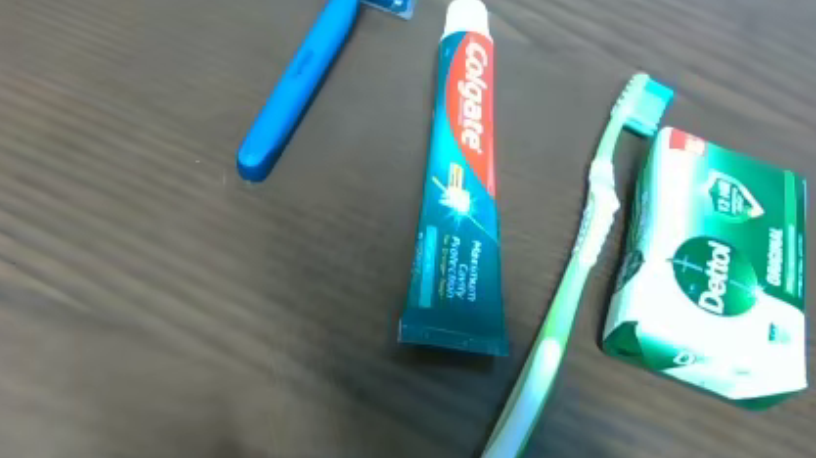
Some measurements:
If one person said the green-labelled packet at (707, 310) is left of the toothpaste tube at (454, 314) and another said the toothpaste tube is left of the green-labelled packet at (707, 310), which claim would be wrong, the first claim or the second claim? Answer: The first claim.
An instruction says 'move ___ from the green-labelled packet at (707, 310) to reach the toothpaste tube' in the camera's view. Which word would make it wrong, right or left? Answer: Right.
